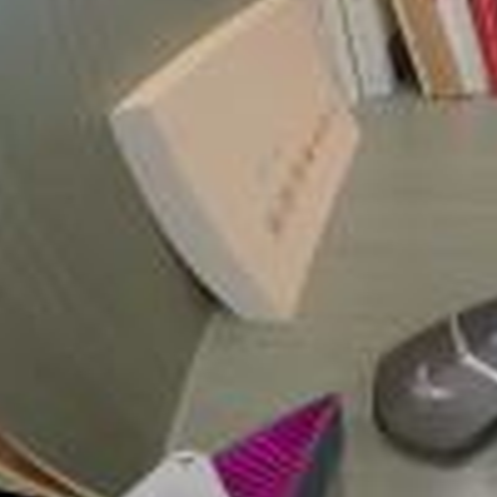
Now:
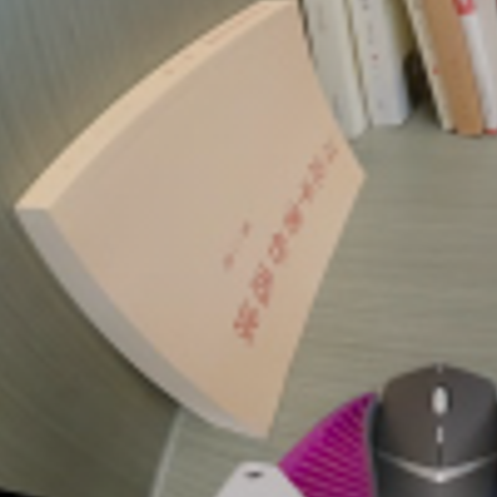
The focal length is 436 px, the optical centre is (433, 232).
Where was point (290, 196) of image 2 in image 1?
[305, 138]
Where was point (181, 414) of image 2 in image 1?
[216, 314]
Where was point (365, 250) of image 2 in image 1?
[365, 185]
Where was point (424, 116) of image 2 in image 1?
[408, 88]
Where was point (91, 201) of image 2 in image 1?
[175, 107]
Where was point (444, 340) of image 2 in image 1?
[433, 240]
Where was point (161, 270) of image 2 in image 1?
[218, 167]
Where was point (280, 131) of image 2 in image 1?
[296, 88]
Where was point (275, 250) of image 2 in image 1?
[295, 176]
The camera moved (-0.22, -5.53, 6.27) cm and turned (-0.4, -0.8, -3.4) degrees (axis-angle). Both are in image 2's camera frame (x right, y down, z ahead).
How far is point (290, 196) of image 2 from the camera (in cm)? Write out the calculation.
In image 1: (305, 138)
Lens distortion: too large to triangulate
Estimated depth ≈ 24.1 cm
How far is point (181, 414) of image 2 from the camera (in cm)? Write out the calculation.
In image 1: (216, 314)
Lens distortion: too large to triangulate
Estimated depth ≈ 19.3 cm
